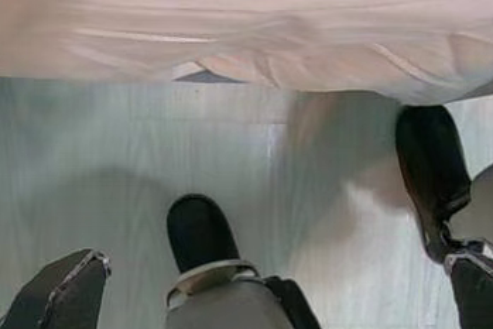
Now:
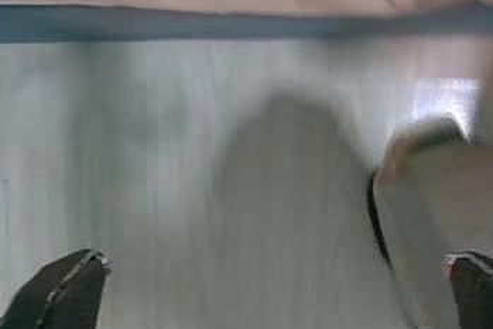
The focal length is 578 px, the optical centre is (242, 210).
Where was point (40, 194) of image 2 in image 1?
out of view
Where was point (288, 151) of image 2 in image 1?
[84, 184]
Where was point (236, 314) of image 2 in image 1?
out of view
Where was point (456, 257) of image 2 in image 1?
on the gripper
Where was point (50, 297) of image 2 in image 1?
on the gripper
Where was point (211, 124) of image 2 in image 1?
[6, 156]
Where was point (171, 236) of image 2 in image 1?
out of view
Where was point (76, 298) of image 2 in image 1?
on the gripper
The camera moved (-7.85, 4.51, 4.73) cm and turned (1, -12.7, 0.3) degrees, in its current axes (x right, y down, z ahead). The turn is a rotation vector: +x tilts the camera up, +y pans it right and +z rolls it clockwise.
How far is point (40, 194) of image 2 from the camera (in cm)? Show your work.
Match in image 1: out of view, so can't triangulate
Estimated depth ≈ 64.9 cm
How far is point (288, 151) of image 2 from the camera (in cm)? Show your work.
Match in image 1: (84, 184)
Lens distortion: small
Corrected for the turn = (84, 184) rotated by (-1, 12.7, -0.3) degrees = (216, 195)
Parallax in x = 216 - 288 = -72 px
Pixels from centre = 216 - 242 = -26 px
Depth = (focal length · move right - pixels from centre · move ahead) / parallax = (578 · (-7.85) - (-26) · 4.73) / (-72) = (-4537.3 - (-122.98)) / (-72) = -4414.32 / (-72) = 61.3 cm
